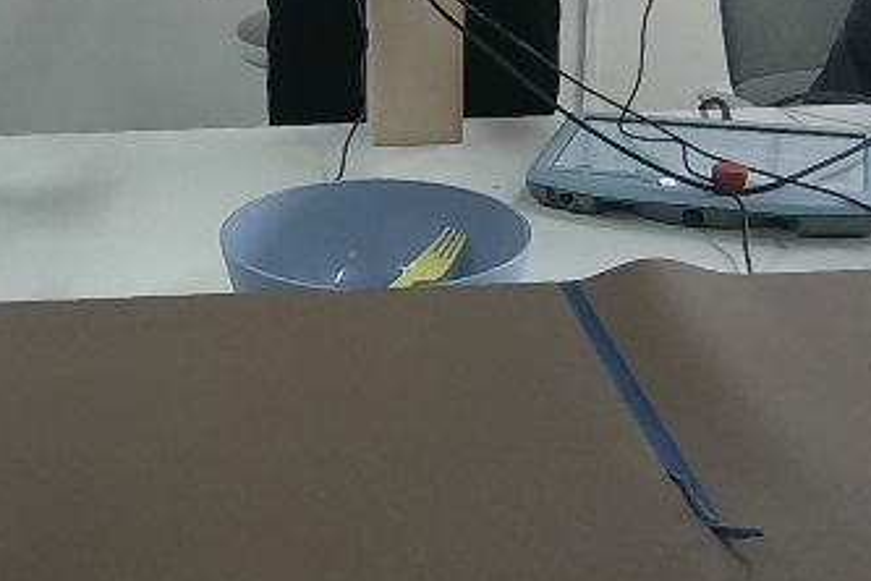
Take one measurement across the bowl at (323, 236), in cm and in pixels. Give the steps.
Physical span ≈ 19.6 cm
Edges: (220, 237), (529, 230)
Apparent span = sqrt((529 - 220)^2 + (237 - 230)^2) = 309 px
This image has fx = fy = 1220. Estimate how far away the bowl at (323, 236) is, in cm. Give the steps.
Depth = focal length * physical span / apparent span = 1220 * 19.6 / 309 = 77.4 cm
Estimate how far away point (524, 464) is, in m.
0.497
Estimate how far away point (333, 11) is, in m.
1.413
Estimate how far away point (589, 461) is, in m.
0.498
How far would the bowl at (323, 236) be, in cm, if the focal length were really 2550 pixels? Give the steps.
Depth = focal length * physical span / apparent span = 2550 * 19.6 / 309 = 161.7 cm
